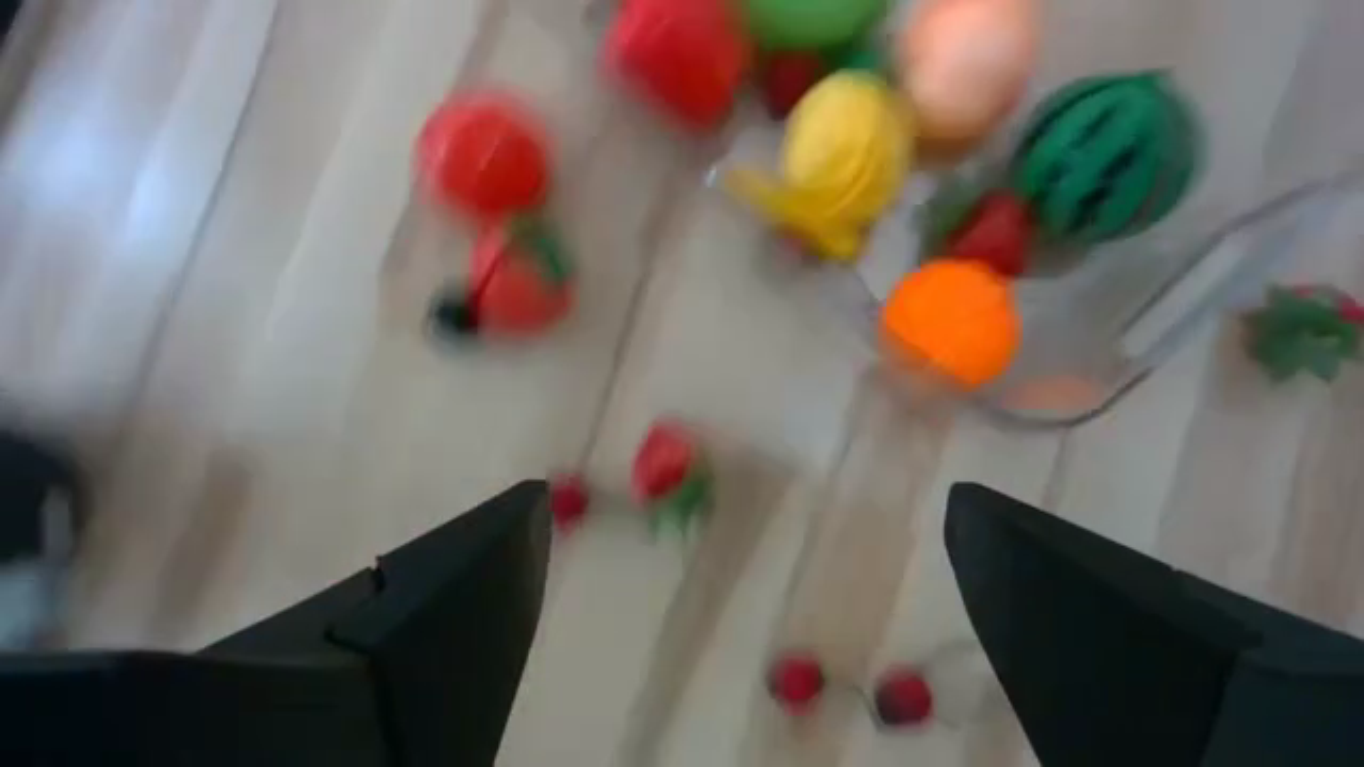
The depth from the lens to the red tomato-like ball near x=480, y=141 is 0.276 meters.
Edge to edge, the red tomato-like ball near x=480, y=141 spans 0.051 meters.
